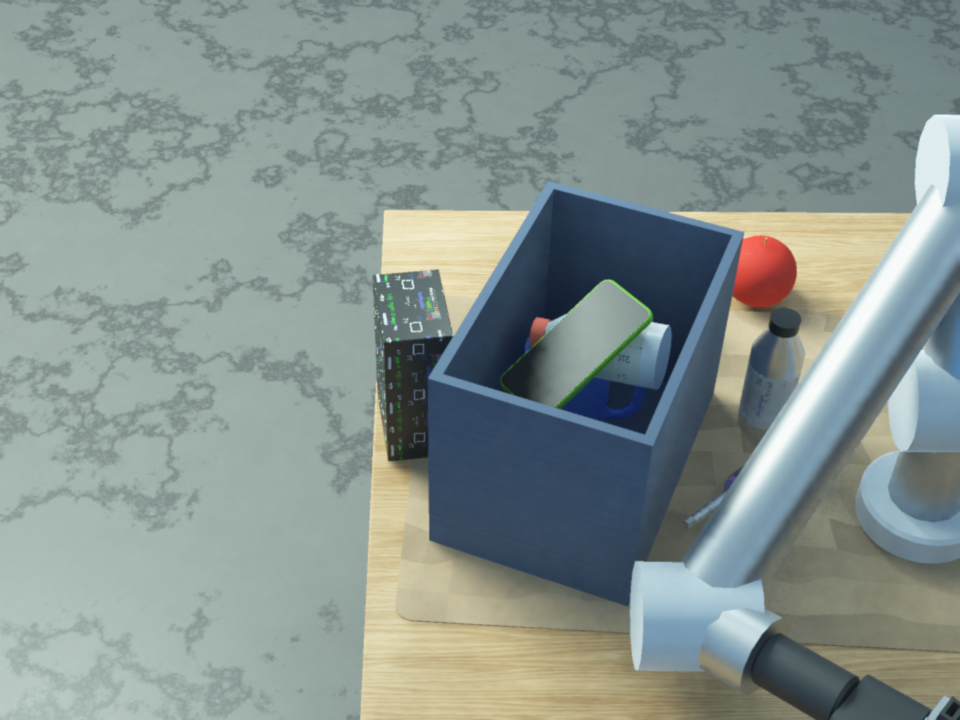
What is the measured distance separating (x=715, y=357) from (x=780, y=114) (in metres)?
1.784

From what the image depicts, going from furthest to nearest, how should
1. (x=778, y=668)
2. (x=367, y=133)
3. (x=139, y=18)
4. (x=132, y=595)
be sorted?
(x=139, y=18), (x=367, y=133), (x=132, y=595), (x=778, y=668)

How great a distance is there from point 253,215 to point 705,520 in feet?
5.317

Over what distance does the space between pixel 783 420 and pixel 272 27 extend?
7.752 feet

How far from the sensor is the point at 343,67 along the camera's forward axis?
10.526 ft

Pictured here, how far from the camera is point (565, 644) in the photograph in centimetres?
131.4

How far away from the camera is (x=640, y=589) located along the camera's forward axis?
1.208 metres

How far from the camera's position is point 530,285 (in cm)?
145.2

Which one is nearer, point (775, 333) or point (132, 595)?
point (775, 333)

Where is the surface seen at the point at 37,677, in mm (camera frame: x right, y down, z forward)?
(-631, 453, 2074)

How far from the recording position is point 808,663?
3.793 feet

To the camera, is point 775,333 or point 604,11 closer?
point 775,333

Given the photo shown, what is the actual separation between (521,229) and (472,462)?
24.0cm

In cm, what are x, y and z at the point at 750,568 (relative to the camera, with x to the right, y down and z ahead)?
(22.3, 17.2, 120.1)

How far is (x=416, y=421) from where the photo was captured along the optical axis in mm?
1428

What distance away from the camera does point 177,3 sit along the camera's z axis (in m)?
3.385

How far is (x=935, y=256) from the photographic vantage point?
1.208m

